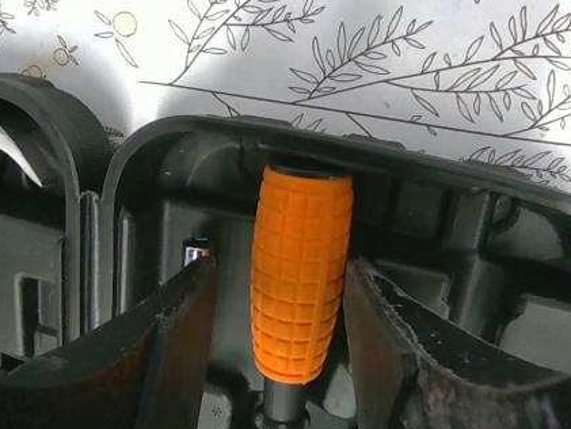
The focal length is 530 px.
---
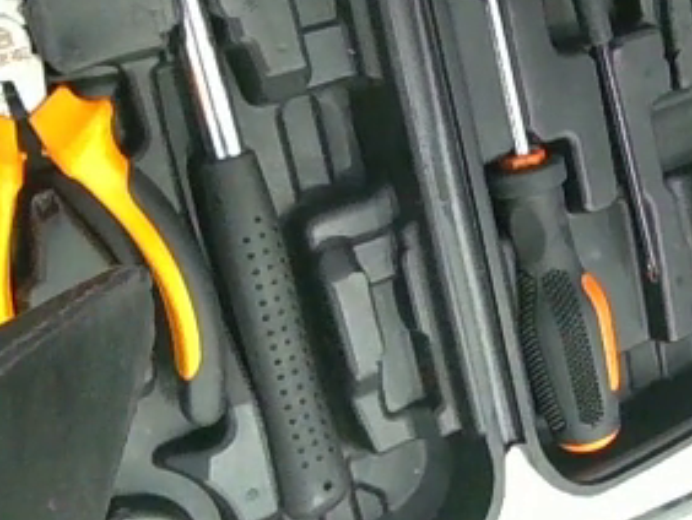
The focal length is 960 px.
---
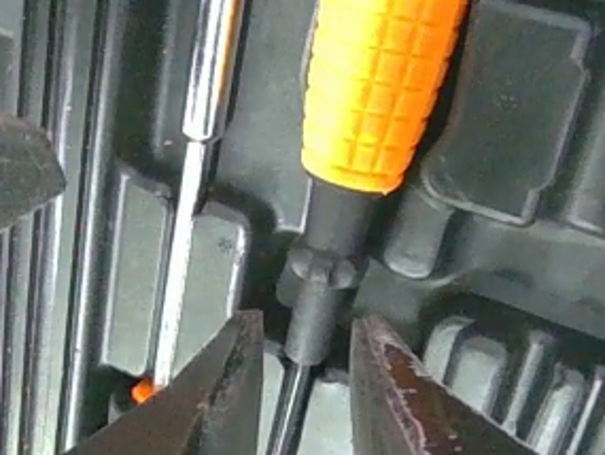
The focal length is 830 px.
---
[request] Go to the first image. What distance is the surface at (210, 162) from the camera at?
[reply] 16.6 cm
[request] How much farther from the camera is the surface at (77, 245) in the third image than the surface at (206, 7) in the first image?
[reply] 3.6 cm
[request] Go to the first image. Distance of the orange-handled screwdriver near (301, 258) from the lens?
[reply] 13.7 cm
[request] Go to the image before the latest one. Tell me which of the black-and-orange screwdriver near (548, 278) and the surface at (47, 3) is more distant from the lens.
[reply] the black-and-orange screwdriver near (548, 278)
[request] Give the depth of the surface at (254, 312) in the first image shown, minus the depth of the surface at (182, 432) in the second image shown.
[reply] -11.9 cm
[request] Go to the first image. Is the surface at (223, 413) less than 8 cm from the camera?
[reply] nope
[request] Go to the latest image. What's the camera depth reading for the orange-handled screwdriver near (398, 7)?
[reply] 14.7 cm
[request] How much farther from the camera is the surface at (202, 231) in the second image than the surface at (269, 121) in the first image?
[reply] 9.8 cm
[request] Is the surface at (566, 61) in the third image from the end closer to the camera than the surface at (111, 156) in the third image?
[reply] yep
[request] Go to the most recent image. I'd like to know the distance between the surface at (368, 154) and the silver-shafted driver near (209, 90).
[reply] 4.0 cm
